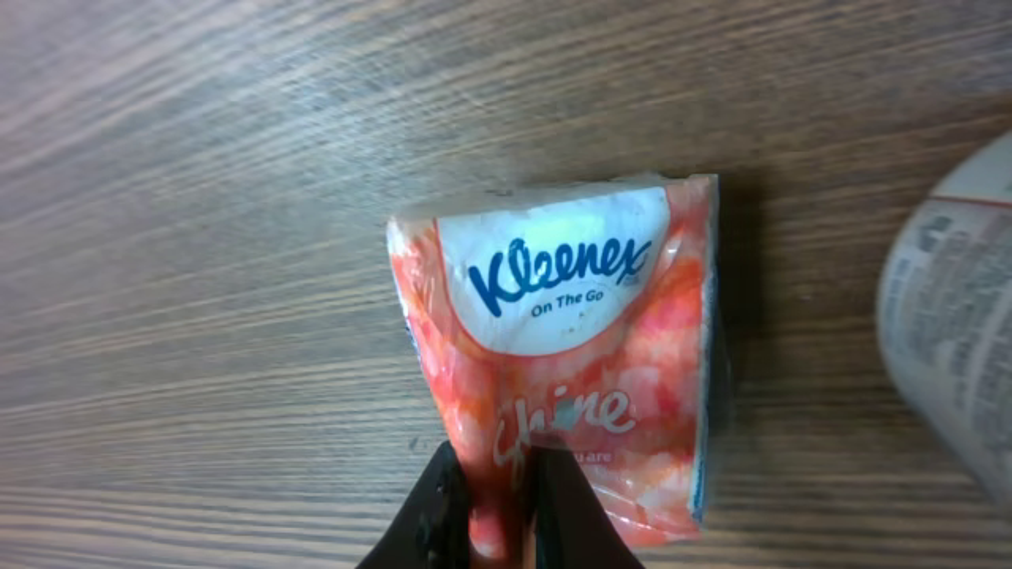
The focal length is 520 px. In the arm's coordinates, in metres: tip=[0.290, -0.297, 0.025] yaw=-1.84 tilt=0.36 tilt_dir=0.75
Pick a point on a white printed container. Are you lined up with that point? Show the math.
White printed container: pixel (959, 316)
Where the gripper would land: (544, 388)
Gap right in the picture ~ 0.062 m
Gap up in the picture ~ 0.037 m
Picture right, in the arm's axes = (cos(yaw), sin(yaw)) = (cos(-1.84), sin(-1.84)) = (-0.266, -0.964)
Picture up, in the arm's axes = (-sin(yaw), cos(yaw)) = (0.964, -0.266)
Move = gap right * picture right + gap up * picture up = 0.062 * (-0.266, -0.964) + 0.037 * (0.964, -0.266) = (0.019, -0.070) m
Target = tip + move = (0.290, -0.297) + (0.019, -0.070) = (0.309, -0.367) m
Distance to move = sqrt(0.019**2 + (-0.070)**2) = 0.073 m
Lined up (within 0.02 m)? 0.073 >= 0.02, so no
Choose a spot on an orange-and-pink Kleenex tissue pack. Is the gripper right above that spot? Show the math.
Orange-and-pink Kleenex tissue pack: pixel (562, 356)
Where the gripper would land: (544, 388)
Gap right in the picture ~ 0.010 m
Gap up in the picture ~ 0.024 m
Picture right, in the arm's axes = (cos(yaw), sin(yaw)) = (cos(-1.84), sin(-1.84)) = (-0.266, -0.964)
Picture up, in the arm's axes = (-sin(yaw), cos(yaw)) = (0.964, -0.266)
Move = gap right * picture right + gap up * picture up = 0.010 * (-0.266, -0.964) + 0.024 * (0.964, -0.266) = (0.020, -0.016) m
Target = tip + move = (0.290, -0.297) + (0.020, -0.016) = (0.310, -0.313) m
Distance to move = sqrt(0.020**2 + (-0.016)**2) = 0.026 m
Lined up (within 0.02 m)? 0.026 >= 0.02, so no
